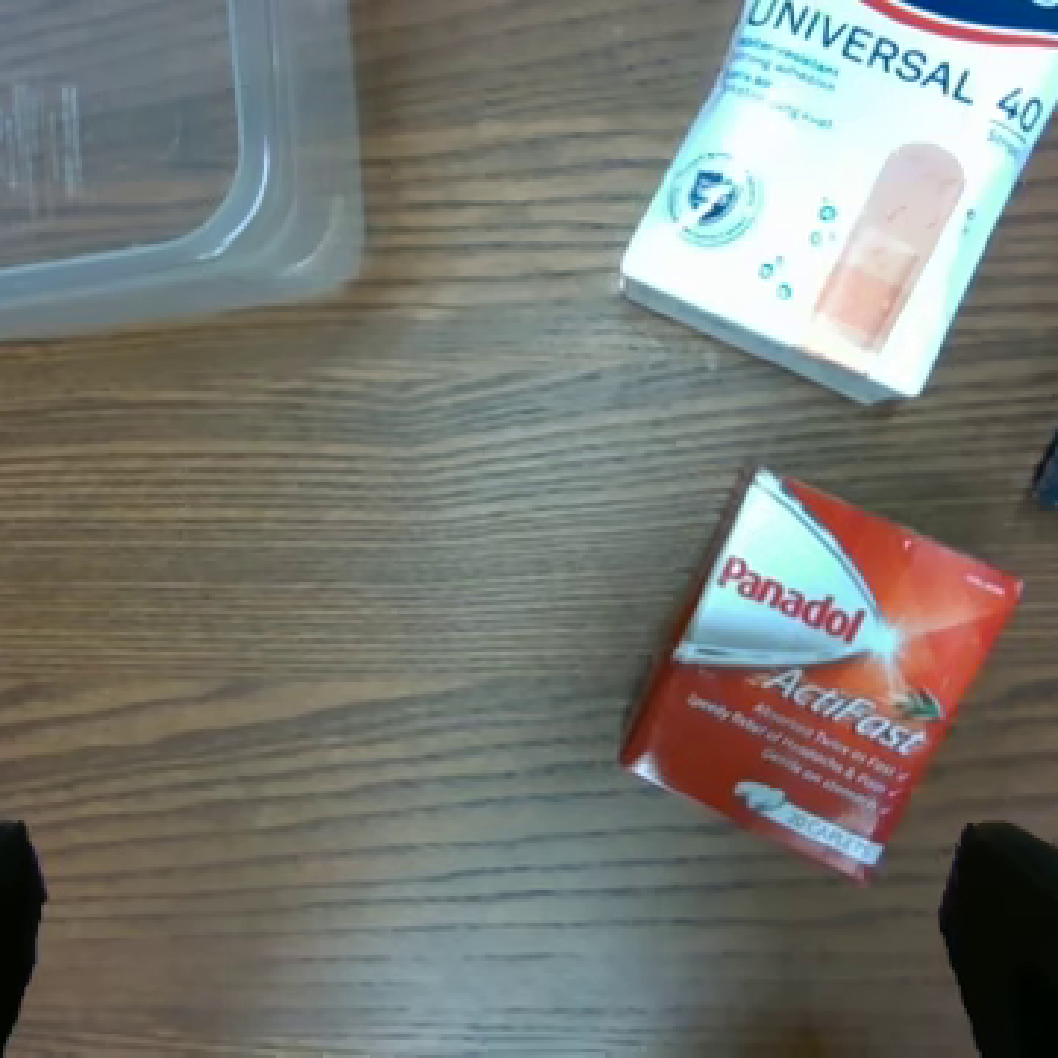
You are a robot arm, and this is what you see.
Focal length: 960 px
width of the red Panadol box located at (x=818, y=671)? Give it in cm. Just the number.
7.0
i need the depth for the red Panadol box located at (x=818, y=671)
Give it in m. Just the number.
0.239
